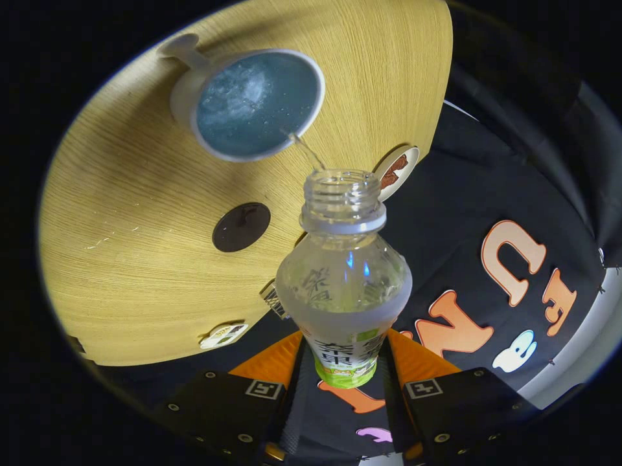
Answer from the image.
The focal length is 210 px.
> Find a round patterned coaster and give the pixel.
column 398, row 172
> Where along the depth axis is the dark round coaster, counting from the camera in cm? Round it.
30 cm
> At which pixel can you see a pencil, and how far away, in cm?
not visible
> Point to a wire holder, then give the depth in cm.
not in the image
